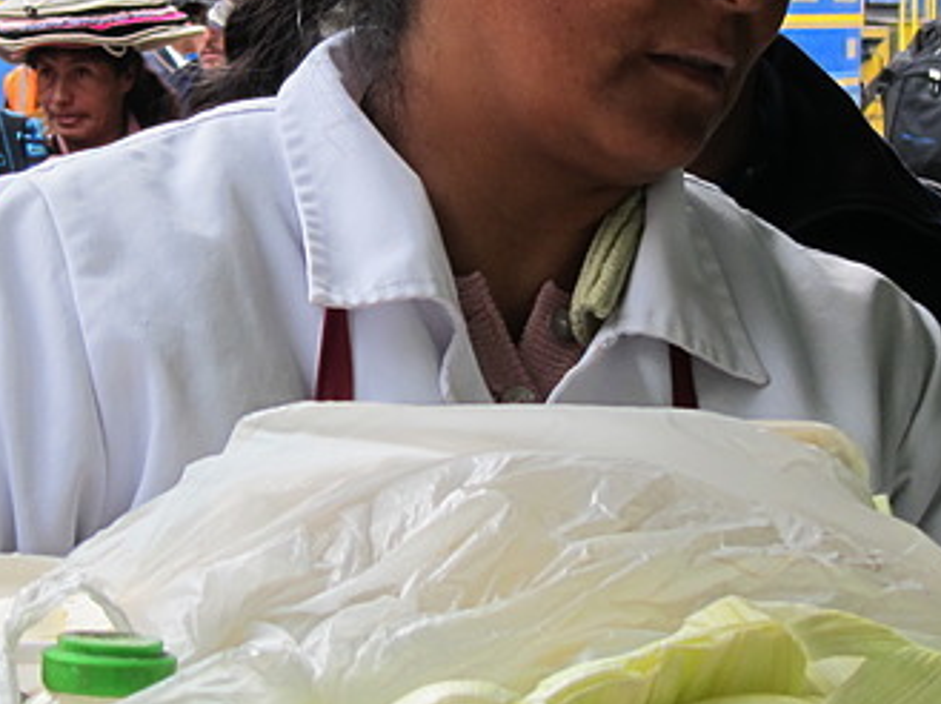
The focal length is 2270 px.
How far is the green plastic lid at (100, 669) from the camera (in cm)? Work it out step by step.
Endpoints: (40, 663), (176, 667)
Real span ≈ 6.8 cm
Span in the image = √((176 - 40)² + (667 - 663)²) = 136 px
Distance from the camera = focal length · real span / span in the image = 2270 · 6.8 / 136 = 113.5 cm
